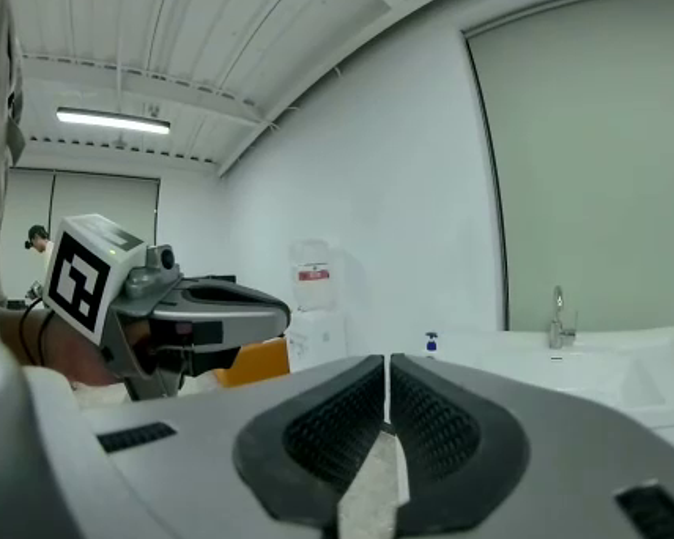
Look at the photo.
Estimate depth: point column 410, row 156. (in metres) Format: JSON
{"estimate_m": 1.17}

For my depth test, please say which of point column 259, row 243 and point column 556, row 78 is the farther object. Format: JSON
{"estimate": "point column 259, row 243"}

Work out how far point column 425, row 131 is from the camera's viewpoint. (in metres) Format: JSON
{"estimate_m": 1.08}

How much distance separates the camera from point column 227, row 180, in metres? Format: JSON
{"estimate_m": 3.73}

Compared with point column 361, row 216, is point column 277, row 265 farther from the camera? Format: JSON
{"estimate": true}

